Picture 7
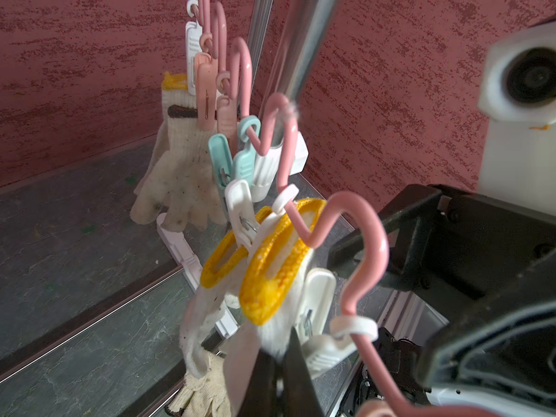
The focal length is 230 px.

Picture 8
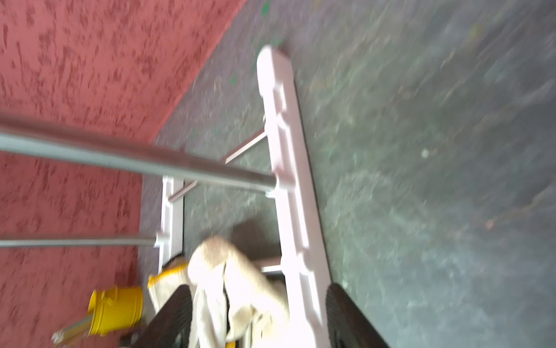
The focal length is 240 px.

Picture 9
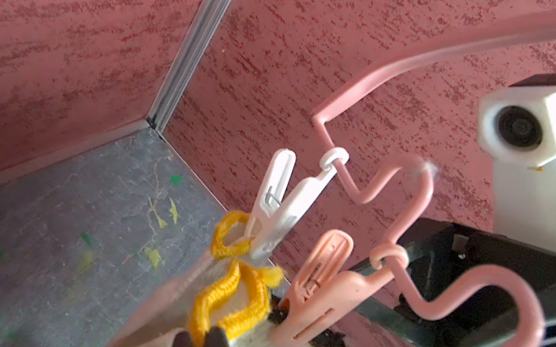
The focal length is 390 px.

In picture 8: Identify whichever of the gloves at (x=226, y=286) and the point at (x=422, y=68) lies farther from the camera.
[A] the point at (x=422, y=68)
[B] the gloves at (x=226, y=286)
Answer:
[B] the gloves at (x=226, y=286)
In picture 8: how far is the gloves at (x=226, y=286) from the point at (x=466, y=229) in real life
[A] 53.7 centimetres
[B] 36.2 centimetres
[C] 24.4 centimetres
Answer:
[C] 24.4 centimetres
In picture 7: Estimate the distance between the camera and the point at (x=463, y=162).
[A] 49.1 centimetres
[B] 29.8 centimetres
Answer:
[A] 49.1 centimetres
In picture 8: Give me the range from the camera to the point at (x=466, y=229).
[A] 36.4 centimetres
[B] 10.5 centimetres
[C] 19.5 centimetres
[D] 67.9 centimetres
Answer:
[C] 19.5 centimetres
